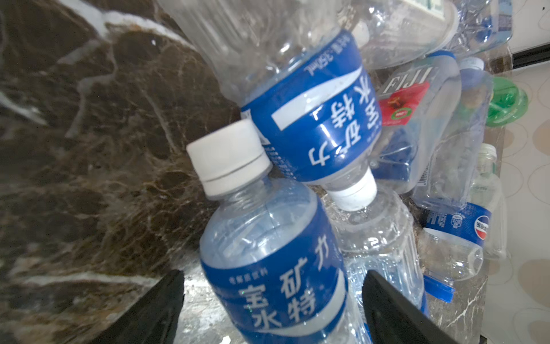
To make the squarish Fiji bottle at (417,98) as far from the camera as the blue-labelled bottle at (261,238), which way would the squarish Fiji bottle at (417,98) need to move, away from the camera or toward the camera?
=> Toward the camera
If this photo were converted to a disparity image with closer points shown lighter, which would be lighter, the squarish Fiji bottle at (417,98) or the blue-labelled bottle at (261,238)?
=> The blue-labelled bottle
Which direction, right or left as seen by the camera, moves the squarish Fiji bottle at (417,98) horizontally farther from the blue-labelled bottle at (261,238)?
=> Right
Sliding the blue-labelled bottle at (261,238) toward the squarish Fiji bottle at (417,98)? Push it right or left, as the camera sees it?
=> Right
